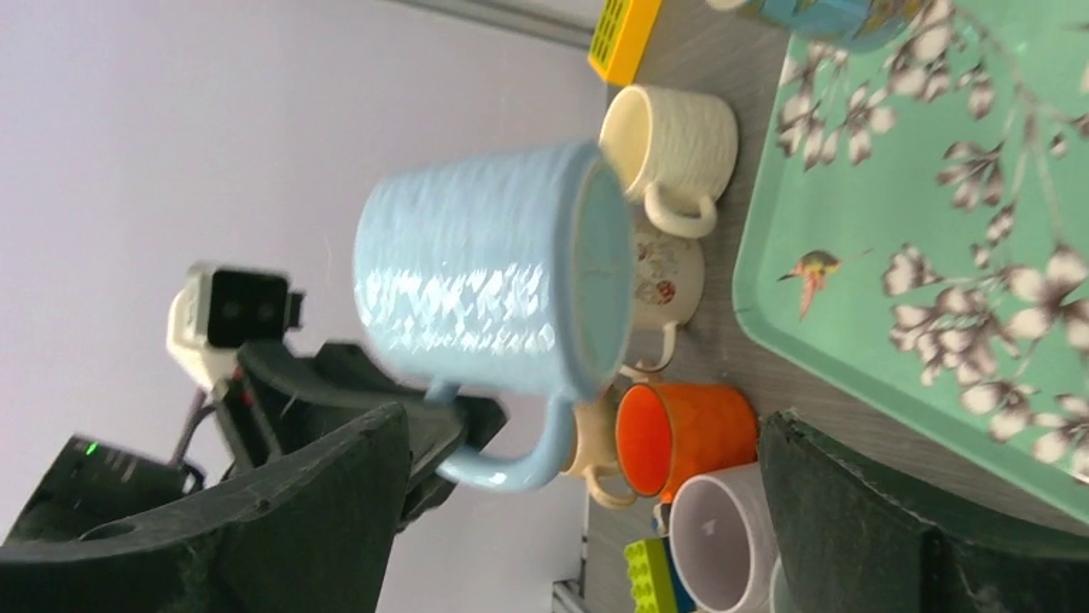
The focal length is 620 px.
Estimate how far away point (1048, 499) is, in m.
0.28
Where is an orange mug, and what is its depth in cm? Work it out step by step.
Position in the image: (684, 423)
Endpoints: (684, 482), (689, 384)
Span in pixels = √((689 - 684)² + (482 - 384)²) = 98 px
Actual span ≈ 7.6 cm
Distance from the camera = focal length · actual span / span in pixels = 620 · 7.6 / 98 = 48.1 cm
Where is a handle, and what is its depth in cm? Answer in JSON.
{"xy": [684, 226], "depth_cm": 49.7}
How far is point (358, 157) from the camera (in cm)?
68.3
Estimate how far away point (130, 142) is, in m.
0.59
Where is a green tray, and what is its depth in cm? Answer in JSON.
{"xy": [1031, 233], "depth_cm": 30.3}
